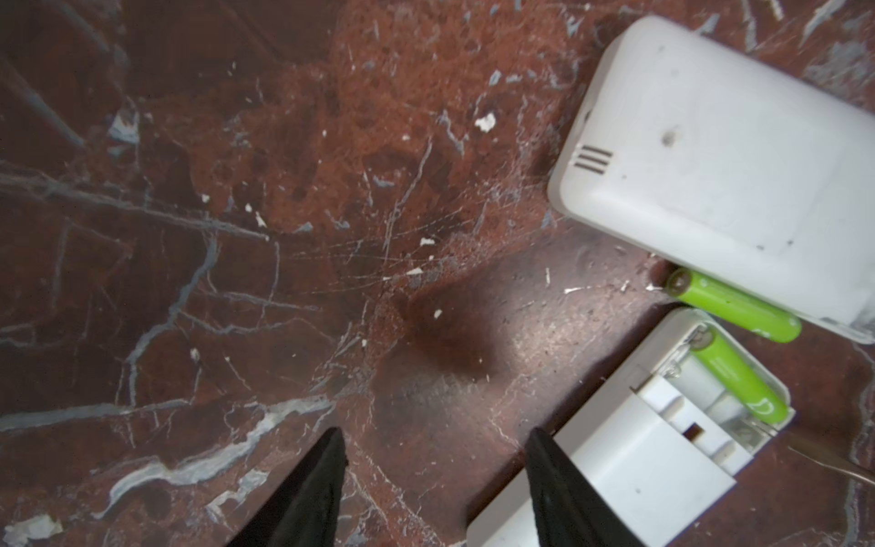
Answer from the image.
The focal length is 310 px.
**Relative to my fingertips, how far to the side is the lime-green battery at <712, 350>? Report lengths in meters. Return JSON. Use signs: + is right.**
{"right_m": 0.093}

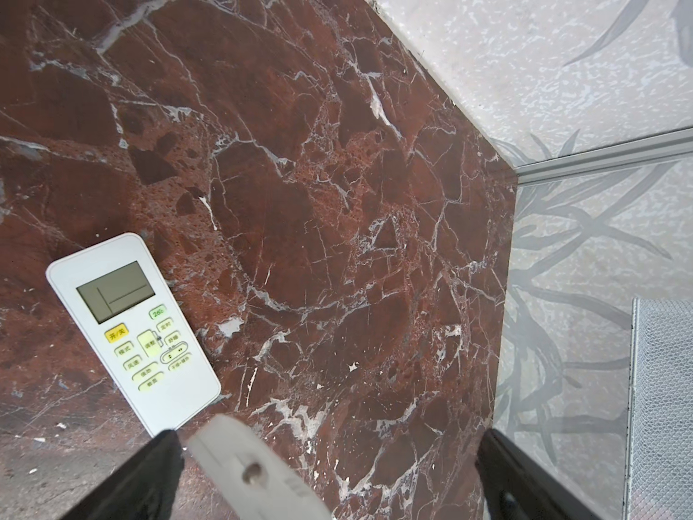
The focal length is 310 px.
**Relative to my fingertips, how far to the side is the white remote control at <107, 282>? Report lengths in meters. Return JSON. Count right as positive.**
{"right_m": -0.140}

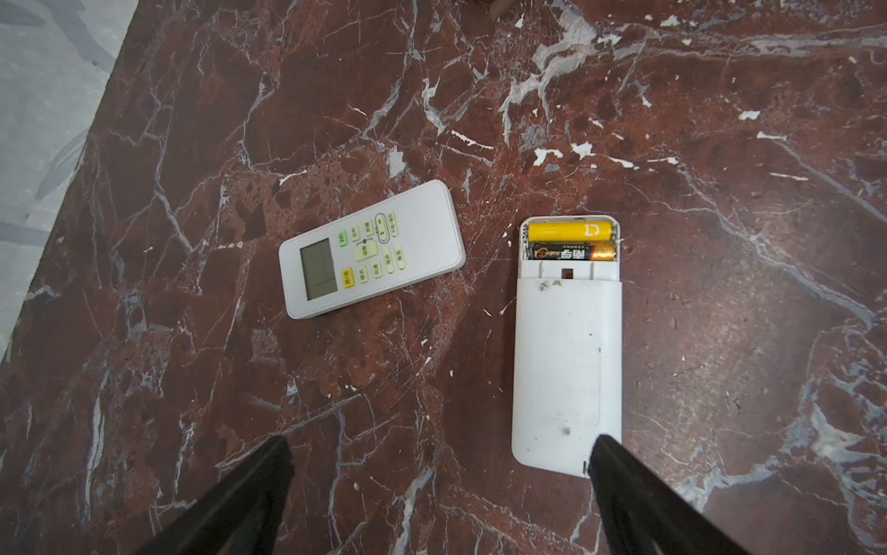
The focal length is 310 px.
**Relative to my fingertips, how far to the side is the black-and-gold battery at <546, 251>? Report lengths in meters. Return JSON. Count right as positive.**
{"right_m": 0.061}

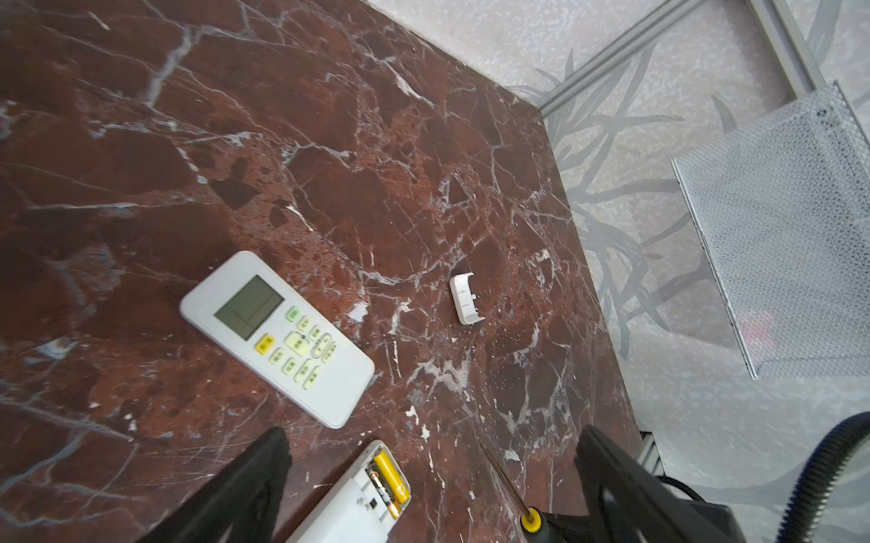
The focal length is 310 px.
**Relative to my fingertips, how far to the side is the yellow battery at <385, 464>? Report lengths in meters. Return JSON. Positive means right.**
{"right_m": -0.036}

